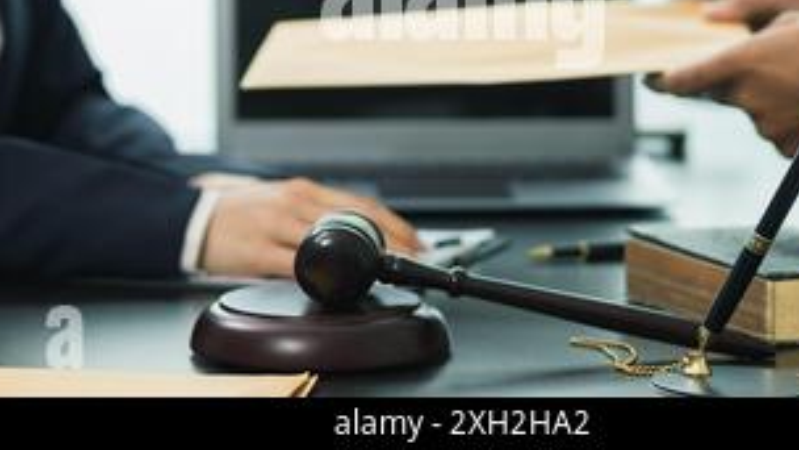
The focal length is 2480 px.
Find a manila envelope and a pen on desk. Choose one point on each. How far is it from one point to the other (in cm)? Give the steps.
Manila envelope: pixel (490, 43), depth: about 130.5 cm
Pen on desk: pixel (792, 185), depth: about 111.0 cm
Gap across the image: about 14.7 cm
Depth gap = 130.5 - 111.0 = 19.5 cm
Distance = sqrt(gap across the image^2 + depth gap^2) = sqrt(14.7^2 + 19.5^2) = 24.4 cm
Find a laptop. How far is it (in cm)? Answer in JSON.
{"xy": [432, 122], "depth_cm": 206.6}
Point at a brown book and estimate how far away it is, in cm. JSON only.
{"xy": [784, 282], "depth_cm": 118.1}
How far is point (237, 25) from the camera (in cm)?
209.5
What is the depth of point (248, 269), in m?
1.341
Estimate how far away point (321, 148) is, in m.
2.050
